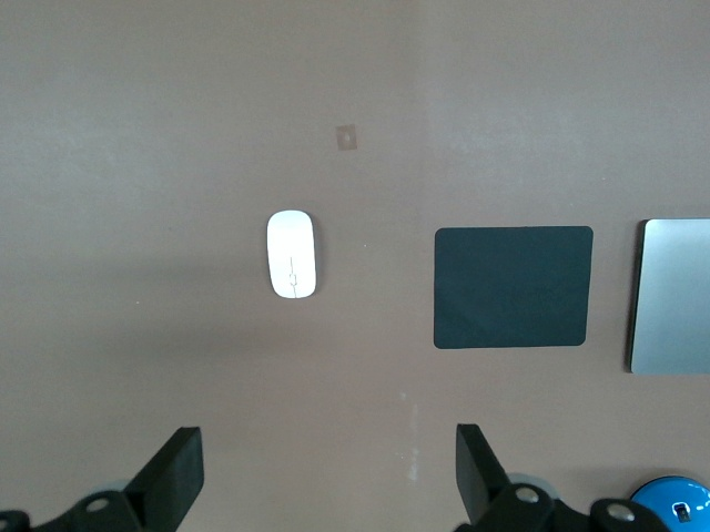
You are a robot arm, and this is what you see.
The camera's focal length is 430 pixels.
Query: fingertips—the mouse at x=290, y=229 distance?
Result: Looks like 0.398 meters.
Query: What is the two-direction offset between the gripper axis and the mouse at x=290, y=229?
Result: Go 0.076 meters left and 0.080 meters up.
